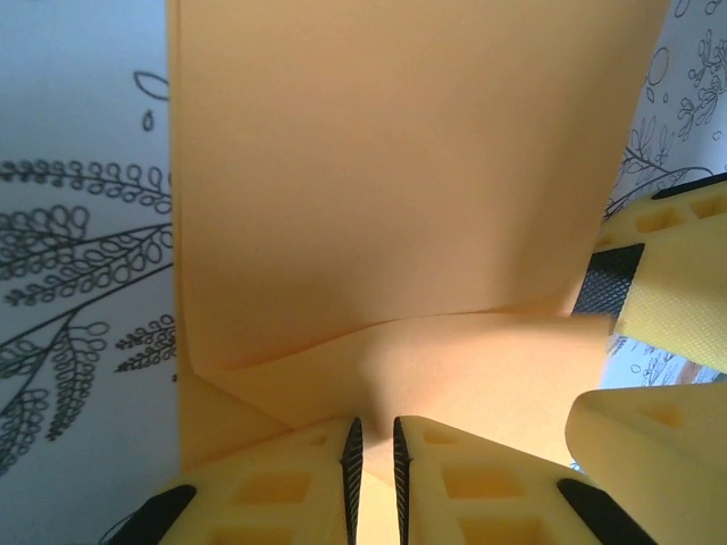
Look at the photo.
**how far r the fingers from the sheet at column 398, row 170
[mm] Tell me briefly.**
Measured at the fingertips, my distance to the sheet at column 398, row 170 is 55 mm.

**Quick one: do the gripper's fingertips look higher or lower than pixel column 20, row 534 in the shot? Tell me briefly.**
The gripper's fingertips are higher in the shot.

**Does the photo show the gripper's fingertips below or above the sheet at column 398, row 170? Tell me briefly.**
In the photo, the gripper's fingertips are below the sheet at column 398, row 170.

